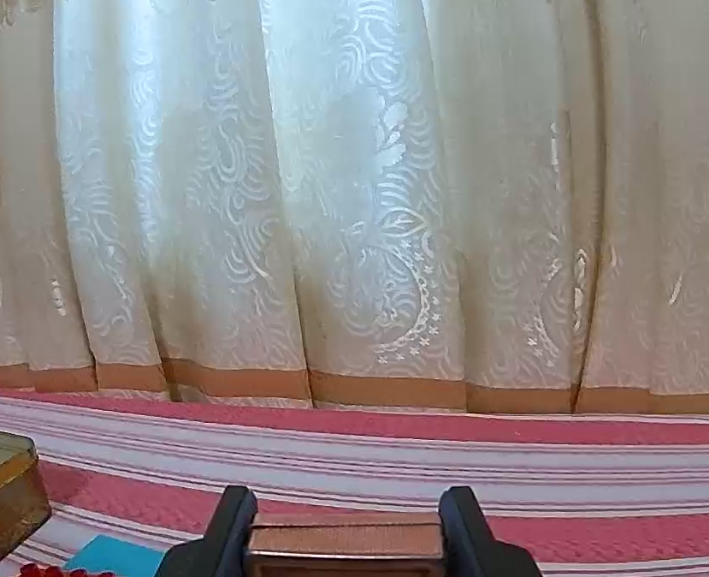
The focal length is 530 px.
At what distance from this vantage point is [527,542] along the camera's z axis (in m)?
0.28

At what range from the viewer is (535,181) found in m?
0.45

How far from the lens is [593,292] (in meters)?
0.46

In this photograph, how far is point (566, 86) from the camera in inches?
16.67

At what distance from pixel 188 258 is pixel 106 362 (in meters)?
0.15

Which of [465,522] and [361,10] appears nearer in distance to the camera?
[465,522]

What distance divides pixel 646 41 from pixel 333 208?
0.34m

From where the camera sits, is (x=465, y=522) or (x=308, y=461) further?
(x=308, y=461)

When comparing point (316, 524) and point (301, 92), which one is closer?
point (316, 524)

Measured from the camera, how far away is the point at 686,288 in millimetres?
443

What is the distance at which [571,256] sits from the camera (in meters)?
0.46

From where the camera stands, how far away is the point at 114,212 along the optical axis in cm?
48.4

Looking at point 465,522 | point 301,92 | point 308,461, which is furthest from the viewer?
point 301,92

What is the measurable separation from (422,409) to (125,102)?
44.1 centimetres

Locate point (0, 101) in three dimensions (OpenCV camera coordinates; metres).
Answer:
(-0.398, -0.231, 0.476)

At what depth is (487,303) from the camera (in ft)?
1.58

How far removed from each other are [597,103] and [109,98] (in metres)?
0.47

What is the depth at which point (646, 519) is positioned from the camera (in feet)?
0.94

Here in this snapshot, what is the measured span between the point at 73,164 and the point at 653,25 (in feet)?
1.87

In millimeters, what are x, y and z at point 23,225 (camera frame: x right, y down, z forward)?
(-361, -81, 495)

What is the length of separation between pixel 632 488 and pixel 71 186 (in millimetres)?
568

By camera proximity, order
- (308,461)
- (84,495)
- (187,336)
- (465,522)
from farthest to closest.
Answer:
(187,336), (308,461), (84,495), (465,522)

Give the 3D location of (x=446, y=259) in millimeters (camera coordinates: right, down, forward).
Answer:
(83, -27, 470)
